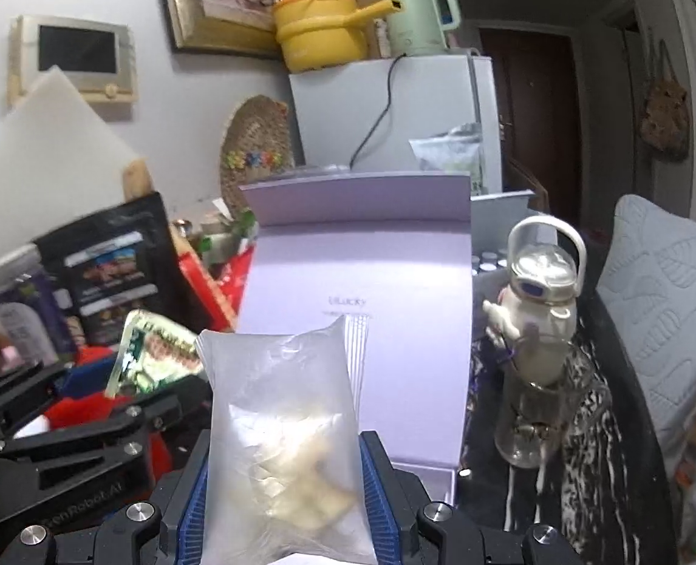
A string stretched from pixel x=265, y=283 to pixel x=129, y=124 would measure 42.0 cm.
Between pixel x=118, y=499 and pixel x=533, y=145, the more distant from the lens is pixel x=533, y=145.
The range from the camera to pixel x=371, y=468 is 9.0 cm.
In this image, the depth of pixel x=129, y=124 is roughly 51.8 cm.
The image puts pixel x=265, y=283 at a depth of 37.1 cm.
